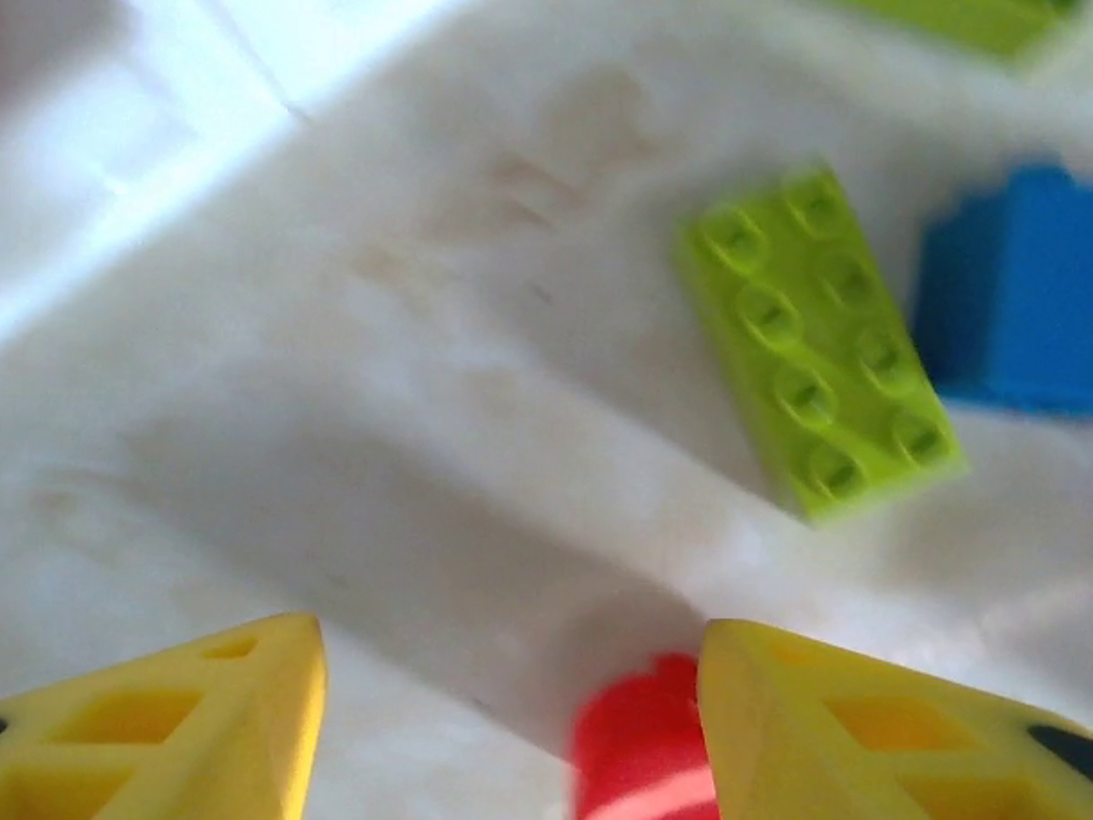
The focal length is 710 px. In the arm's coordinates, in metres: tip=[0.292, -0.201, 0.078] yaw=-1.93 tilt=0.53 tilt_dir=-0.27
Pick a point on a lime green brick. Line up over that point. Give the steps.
Lime green brick: at (838, 405)
Spot straight below the gripper: (525, 571)
Gap right in the image: about 0.058 m
Gap up in the image: about 0.036 m
Image right, in the arm's axes = (cos(yaw), sin(yaw)) = (cos(-1.93), sin(-1.93)) = (-0.352, -0.936)
Image up, in the arm's axes = (-sin(yaw), cos(yaw)) = (0.936, -0.352)
Move = gap right * image right + gap up * image up = 0.058 * (-0.352, -0.936) + 0.036 * (0.936, -0.352) = (0.013, -0.067) m
Target = tip + move = (0.292, -0.201) + (0.013, -0.067) = (0.305, -0.268) m
Length of the move = sqrt(0.013^2 + (-0.067)^2) = 0.068 m
Lined up to begin with (within 0.02 m)? 0.068 >= 0.02, so no
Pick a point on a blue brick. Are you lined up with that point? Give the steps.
Blue brick: at (1004, 326)
Spot straight below the gripper: (525, 571)
Gap right in the image: about 0.082 m
Gap up in the image: about 0.049 m
Image right, in the arm's axes = (cos(yaw), sin(yaw)) = (cos(-1.93), sin(-1.93)) = (-0.352, -0.936)
Image up, in the arm's axes = (-sin(yaw), cos(yaw)) = (0.936, -0.352)
Move = gap right * image right + gap up * image up = 0.082 * (-0.352, -0.936) + 0.049 * (0.936, -0.352) = (0.017, -0.094) m
Target = tip + move = (0.292, -0.201) + (0.017, -0.094) = (0.309, -0.295) m
Length of the move = sqrt(0.017^2 + (-0.094)^2) = 0.096 m
Lined up (within 0.02 m)? 0.096 >= 0.02, so no
